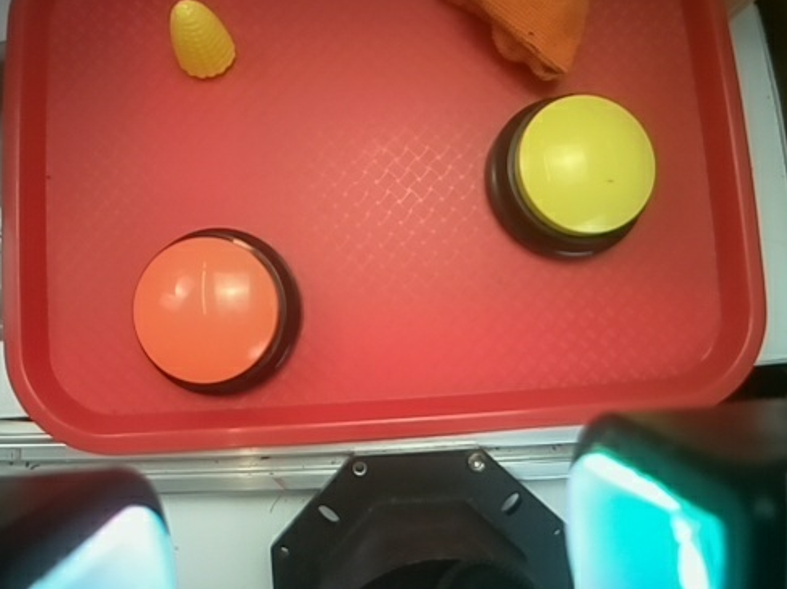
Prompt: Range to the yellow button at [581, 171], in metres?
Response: Looks like 0.254 m.

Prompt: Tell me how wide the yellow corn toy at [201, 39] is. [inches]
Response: Something like 1.2 in.

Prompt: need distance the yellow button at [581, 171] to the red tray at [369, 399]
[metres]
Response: It comes to 0.158 m.

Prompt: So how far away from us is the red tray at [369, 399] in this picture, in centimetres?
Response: Maybe 28.5 cm.

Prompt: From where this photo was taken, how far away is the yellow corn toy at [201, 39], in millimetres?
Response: That's 275 mm.

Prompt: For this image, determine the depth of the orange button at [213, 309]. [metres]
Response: Somewhere near 0.249 m.

